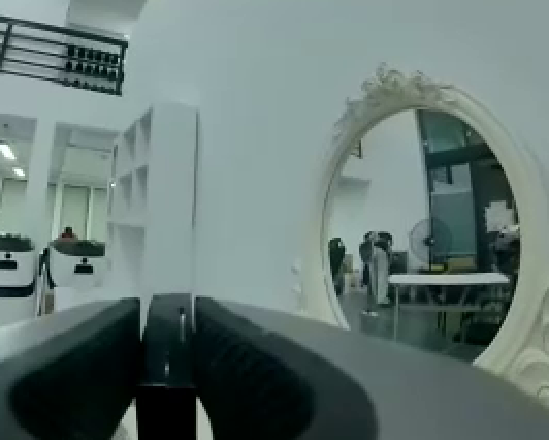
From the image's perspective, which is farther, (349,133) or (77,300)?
(77,300)

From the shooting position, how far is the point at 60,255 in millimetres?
2235

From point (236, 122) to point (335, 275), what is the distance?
0.742m

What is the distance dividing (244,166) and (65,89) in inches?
113.22

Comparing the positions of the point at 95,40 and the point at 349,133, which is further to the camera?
the point at 95,40

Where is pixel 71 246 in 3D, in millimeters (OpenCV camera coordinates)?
(-1711, 308, 2321)

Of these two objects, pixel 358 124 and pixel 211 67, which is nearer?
pixel 358 124

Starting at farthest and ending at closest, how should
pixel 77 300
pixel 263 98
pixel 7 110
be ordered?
pixel 7 110
pixel 77 300
pixel 263 98

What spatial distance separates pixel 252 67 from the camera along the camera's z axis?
1164 millimetres

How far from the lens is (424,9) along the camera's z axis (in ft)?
2.069

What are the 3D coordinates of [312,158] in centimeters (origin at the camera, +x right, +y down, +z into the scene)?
(11.7, -18.0, 94.0)

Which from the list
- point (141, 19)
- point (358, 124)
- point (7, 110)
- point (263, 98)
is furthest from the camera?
point (141, 19)

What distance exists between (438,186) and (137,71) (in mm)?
3007

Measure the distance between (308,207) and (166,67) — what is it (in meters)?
1.776

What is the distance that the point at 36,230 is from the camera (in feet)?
8.258

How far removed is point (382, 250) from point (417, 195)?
15.0cm

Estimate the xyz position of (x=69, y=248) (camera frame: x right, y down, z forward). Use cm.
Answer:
(-171.6, 32.6, 229.9)

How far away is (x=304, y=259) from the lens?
86.9cm

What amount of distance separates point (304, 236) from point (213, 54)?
1104 millimetres

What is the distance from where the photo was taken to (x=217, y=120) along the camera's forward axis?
54.42 inches

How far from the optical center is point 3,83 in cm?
223.1

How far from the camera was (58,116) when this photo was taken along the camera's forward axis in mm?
2639

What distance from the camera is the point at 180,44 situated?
1.795 metres
